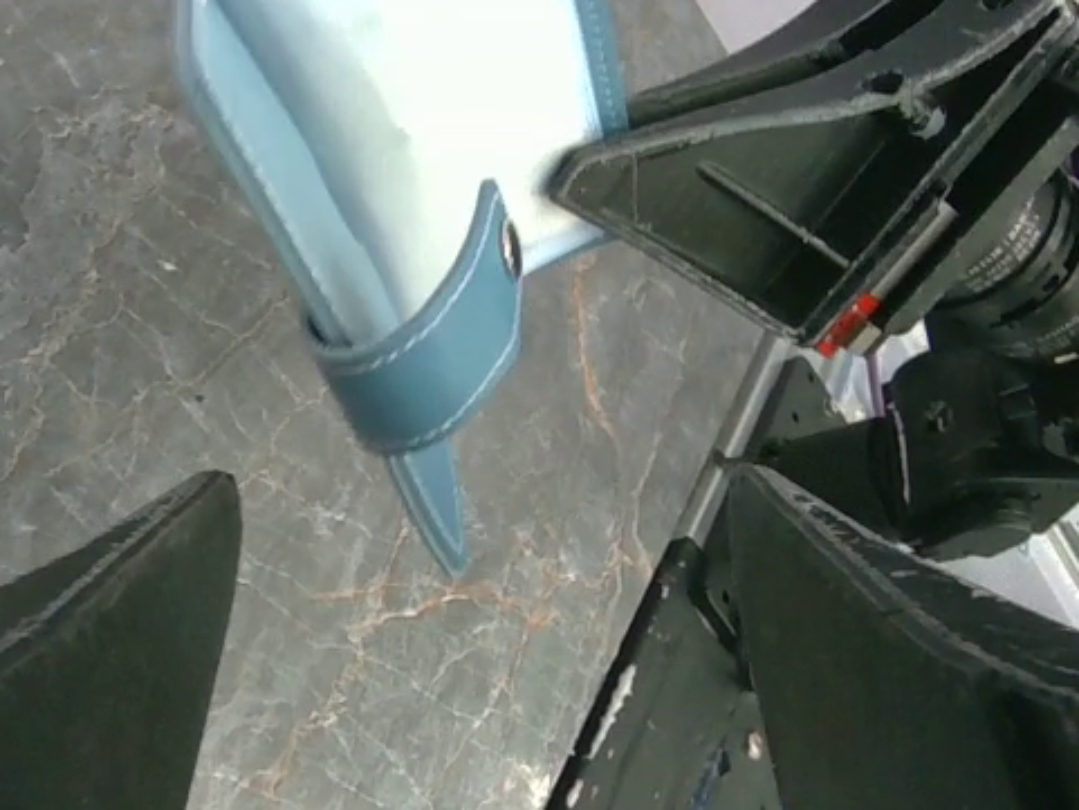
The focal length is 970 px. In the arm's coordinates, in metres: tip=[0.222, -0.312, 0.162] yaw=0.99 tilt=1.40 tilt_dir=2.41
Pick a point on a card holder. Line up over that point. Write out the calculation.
Card holder: pixel (395, 39)
Going straight down, the gripper lands at: (97, 641)
Error right in the picture ≈ -0.018 m (measured in the arm's xy plane; from this camera angle, the point appears right of the landing spot)
Error up in the picture ≈ 0.084 m
Picture right, in the arm's axes = (cos(yaw), sin(yaw)) = (cos(0.99), sin(0.99)) = (0.549, 0.836)
Picture up, in the arm's axes = (-sin(yaw), cos(yaw)) = (-0.836, 0.549)
Move = error right × picture right + error up × picture up = -0.018 × (0.549, 0.836) + 0.084 × (-0.836, 0.549) = (-0.080, 0.031) m
New position = tip + move = (0.222, -0.312) + (-0.080, 0.031) = (0.142, -0.281) m
Length of the move = √((-0.080)² + 0.031²) = 0.086 m
Lined up already (within 0.02 m)? 0.086 ≥ 0.02, so no
